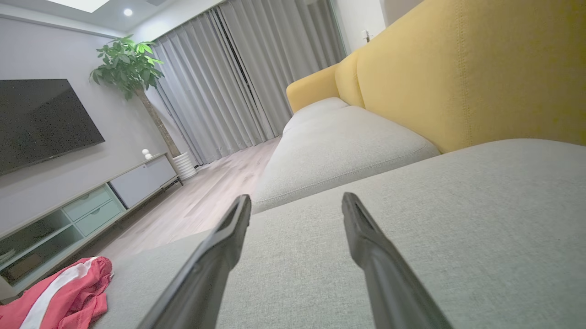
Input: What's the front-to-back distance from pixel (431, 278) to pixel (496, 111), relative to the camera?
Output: 0.27 m.
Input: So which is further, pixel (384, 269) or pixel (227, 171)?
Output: Pixel (227, 171).
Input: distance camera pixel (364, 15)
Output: 1.86 m.
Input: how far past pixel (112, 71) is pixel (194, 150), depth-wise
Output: 1.28 m.
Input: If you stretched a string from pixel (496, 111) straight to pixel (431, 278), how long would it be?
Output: 0.48 m.
